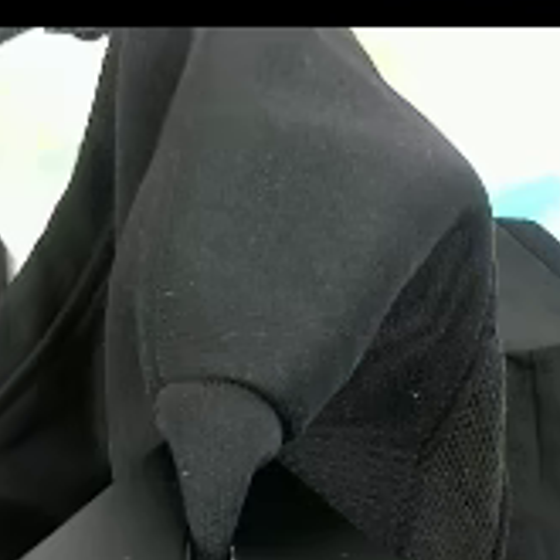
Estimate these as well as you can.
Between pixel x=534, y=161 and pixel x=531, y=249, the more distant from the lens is pixel x=534, y=161.
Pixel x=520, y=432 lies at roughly 47.4 cm from the camera.
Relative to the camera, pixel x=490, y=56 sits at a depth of 75.8 cm.
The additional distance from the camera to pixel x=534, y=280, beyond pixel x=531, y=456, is 11.2 cm.
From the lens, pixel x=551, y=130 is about 70.0 cm away.
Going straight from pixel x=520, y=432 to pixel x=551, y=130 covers 32.4 cm.
